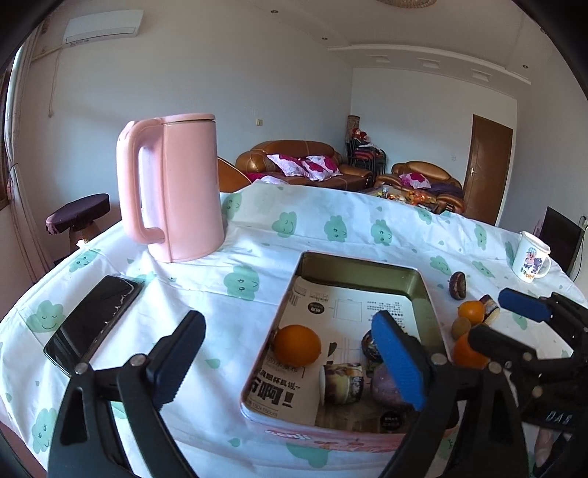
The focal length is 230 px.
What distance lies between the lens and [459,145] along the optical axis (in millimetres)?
2883

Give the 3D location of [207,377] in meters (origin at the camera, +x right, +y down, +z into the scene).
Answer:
(-0.066, 0.104, 0.156)

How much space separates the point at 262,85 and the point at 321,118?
140.2 cm

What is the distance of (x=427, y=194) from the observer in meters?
2.67

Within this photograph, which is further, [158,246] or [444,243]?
[444,243]

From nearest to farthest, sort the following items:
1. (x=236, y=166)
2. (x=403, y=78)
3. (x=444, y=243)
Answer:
(x=444, y=243)
(x=236, y=166)
(x=403, y=78)

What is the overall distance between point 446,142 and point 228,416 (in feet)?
15.30

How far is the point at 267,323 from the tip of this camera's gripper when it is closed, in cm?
9.9

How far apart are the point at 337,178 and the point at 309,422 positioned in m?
3.04

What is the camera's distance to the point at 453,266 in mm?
335

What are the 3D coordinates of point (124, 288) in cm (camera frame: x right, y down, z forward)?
(-20.8, 4.7, 22.9)

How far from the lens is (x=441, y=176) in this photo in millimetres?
3054

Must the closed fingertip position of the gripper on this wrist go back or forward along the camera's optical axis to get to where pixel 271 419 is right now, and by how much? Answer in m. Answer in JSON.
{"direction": "back", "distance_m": 0.032}

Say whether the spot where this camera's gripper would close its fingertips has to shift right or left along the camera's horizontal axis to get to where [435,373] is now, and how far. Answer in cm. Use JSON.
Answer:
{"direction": "right", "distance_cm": 5.2}

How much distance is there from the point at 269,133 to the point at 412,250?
2.93m

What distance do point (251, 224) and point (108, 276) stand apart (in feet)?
0.87

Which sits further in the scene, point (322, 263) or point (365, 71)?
point (365, 71)

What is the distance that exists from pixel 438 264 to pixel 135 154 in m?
0.49

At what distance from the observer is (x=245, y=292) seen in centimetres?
25.8

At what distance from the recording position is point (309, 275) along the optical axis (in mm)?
286

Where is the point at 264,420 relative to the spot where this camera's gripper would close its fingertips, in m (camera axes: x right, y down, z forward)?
(-0.013, 0.059, -0.031)

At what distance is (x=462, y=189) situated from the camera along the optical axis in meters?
3.14

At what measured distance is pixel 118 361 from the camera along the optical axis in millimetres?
149

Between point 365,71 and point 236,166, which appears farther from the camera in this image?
point 365,71

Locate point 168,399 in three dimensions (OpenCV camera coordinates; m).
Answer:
(-0.044, 0.054, 0.061)

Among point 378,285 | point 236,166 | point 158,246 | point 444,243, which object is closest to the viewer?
point 378,285

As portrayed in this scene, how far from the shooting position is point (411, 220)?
0.41 metres
